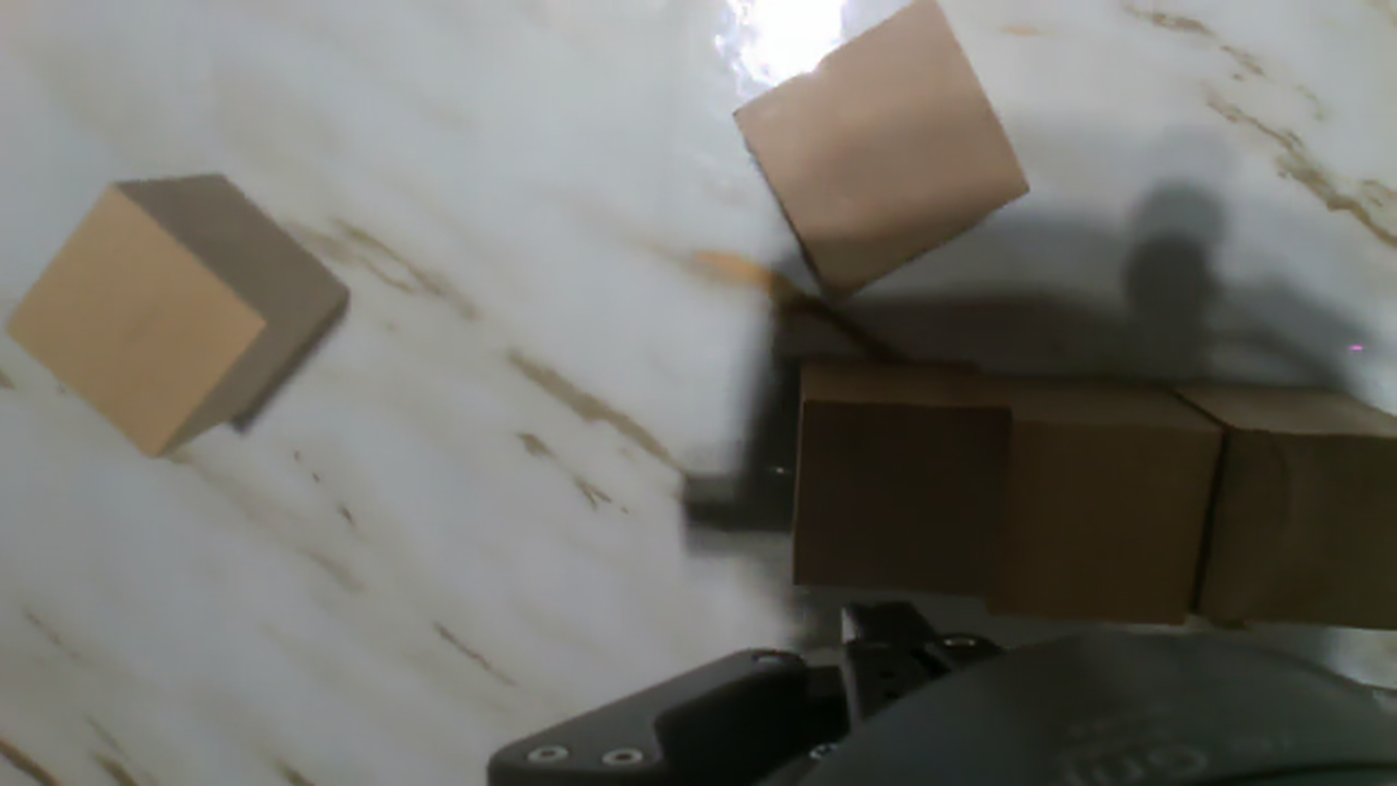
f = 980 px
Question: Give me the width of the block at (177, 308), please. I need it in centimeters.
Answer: 7.8 cm

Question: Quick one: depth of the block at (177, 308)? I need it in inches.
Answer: 11.3 in

